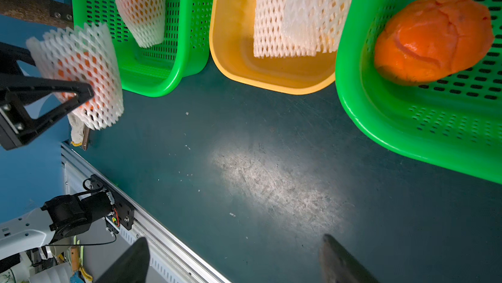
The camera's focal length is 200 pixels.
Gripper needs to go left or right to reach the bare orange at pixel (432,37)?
Right, I think.
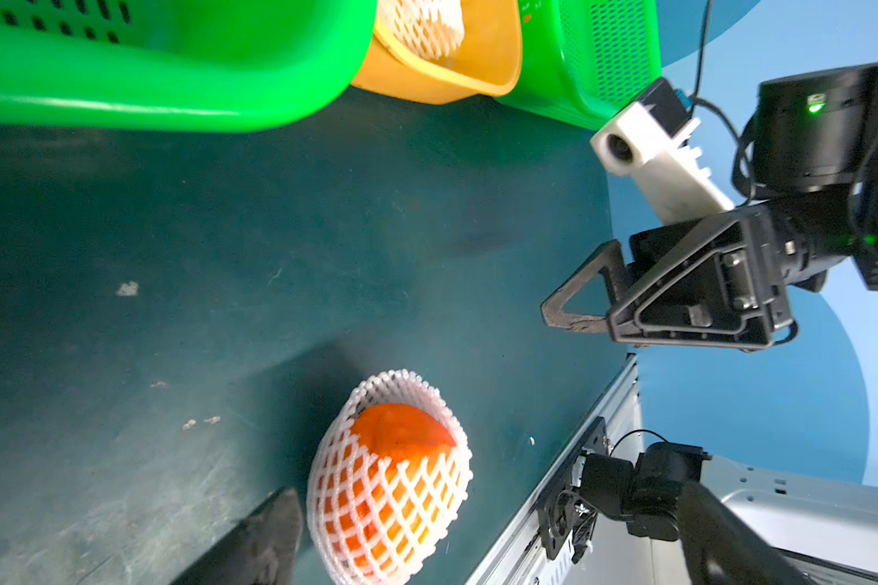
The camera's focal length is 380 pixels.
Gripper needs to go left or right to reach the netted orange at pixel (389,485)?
Left, I think.
